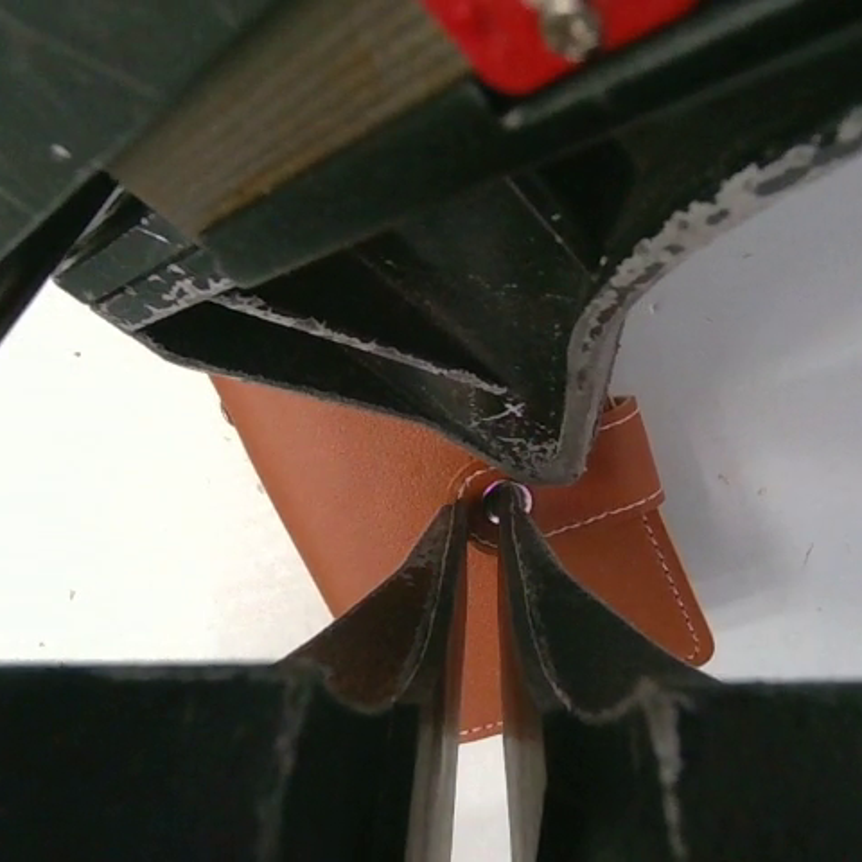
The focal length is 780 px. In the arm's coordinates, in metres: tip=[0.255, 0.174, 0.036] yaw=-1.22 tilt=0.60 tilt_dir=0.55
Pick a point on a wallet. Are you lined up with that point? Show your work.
Wallet: at (358, 471)
Spot straight below the gripper: (497, 470)
Error right in the picture: about -0.027 m
Error up in the picture: about 0.006 m
Picture right, in the arm's axes = (cos(yaw), sin(yaw)) = (cos(-1.22), sin(-1.22)) = (0.344, -0.939)
Picture up, in the arm's axes = (-sin(yaw), cos(yaw)) = (0.939, 0.344)
Move = error right * picture right + error up * picture up = -0.027 * (0.344, -0.939) + 0.006 * (0.939, 0.344) = (-0.004, 0.027) m
New position = tip + move = (0.255, 0.174) + (-0.004, 0.027) = (0.251, 0.201) m
Distance to move = sqrt((-0.004)^2 + 0.027^2) = 0.027 m
Lined up (within 0.02 m)? 0.027 >= 0.02, so no
